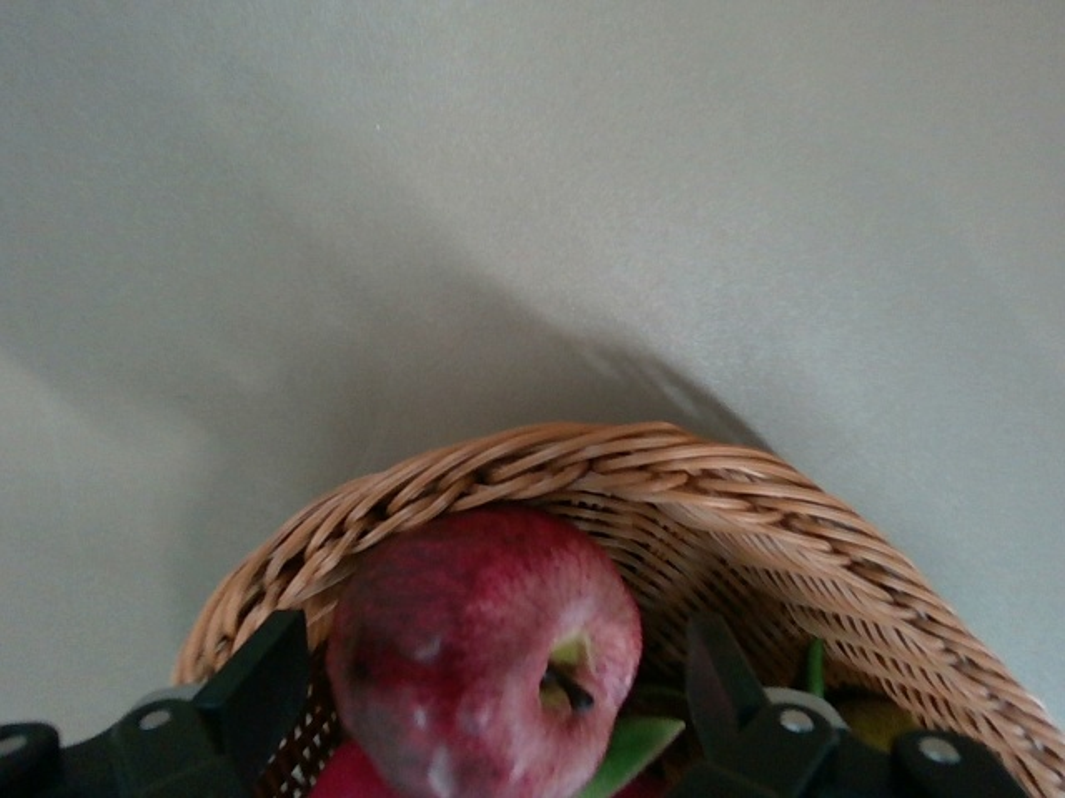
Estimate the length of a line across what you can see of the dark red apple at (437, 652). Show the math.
Physical size ≈ 8.0 cm
Opposite edges: (326, 652), (641, 652)
Size in pixels = 641 − 326 = 315 px
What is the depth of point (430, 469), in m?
0.155
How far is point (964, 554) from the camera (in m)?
0.249
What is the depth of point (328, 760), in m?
0.206
